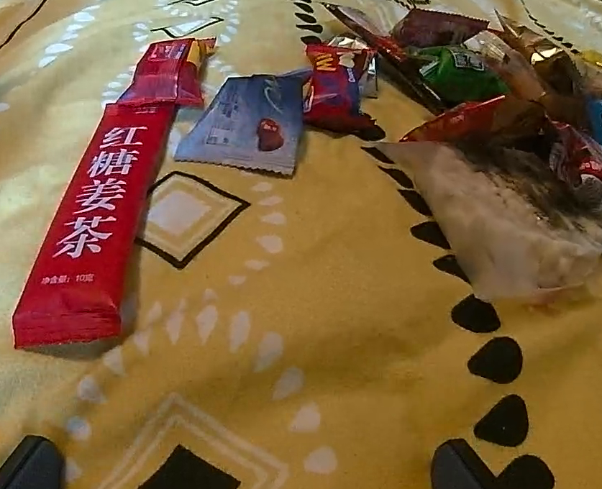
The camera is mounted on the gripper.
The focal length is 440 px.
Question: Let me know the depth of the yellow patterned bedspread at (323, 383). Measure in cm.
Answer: 10.6 cm

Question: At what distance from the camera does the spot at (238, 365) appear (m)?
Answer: 0.106 m

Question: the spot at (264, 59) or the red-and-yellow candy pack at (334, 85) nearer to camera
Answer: The red-and-yellow candy pack at (334, 85)

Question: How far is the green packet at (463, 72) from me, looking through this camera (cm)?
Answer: 20.7 cm

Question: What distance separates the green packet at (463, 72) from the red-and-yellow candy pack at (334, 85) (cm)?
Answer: 7.1 cm

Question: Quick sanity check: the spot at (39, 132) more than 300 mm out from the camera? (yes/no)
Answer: No

